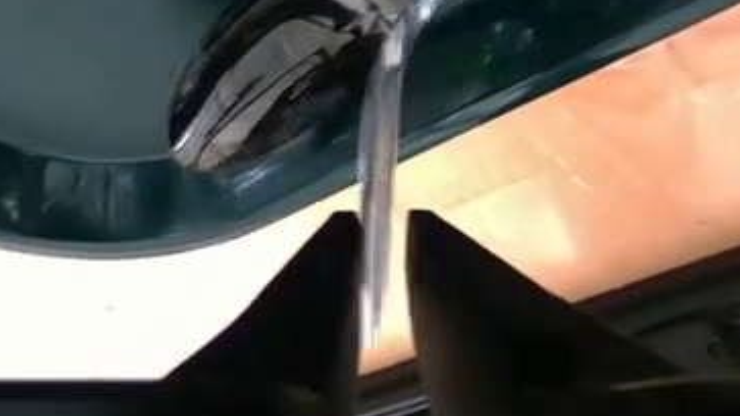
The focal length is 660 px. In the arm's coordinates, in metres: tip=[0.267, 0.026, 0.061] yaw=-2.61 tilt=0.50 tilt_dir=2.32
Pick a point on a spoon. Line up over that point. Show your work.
Spoon: pixel (319, 29)
Spot straight below the gripper: (334, 18)
Error right in the picture ≈ -0.004 m
Error up in the picture ≈ -0.002 m
Picture right, in the arm's axes = (cos(yaw), sin(yaw)) = (cos(-2.61), sin(-2.61)) = (-0.862, -0.507)
Picture up, in the arm's axes = (-sin(yaw), cos(yaw)) = (0.507, -0.862)
Move = error right × picture right + error up × picture up = -0.004 × (-0.862, -0.507) + (-0.002) × (0.507, -0.862) = (0.002, 0.004) m
Goal = tip + move = (0.267, 0.026) + (0.002, 0.004) = (0.269, 0.030) m
Length of the move = √(0.002² + 0.004²) = 0.004 m
Lined up to begin with (within 0.02 m)? 0.004 < 0.02, so yes
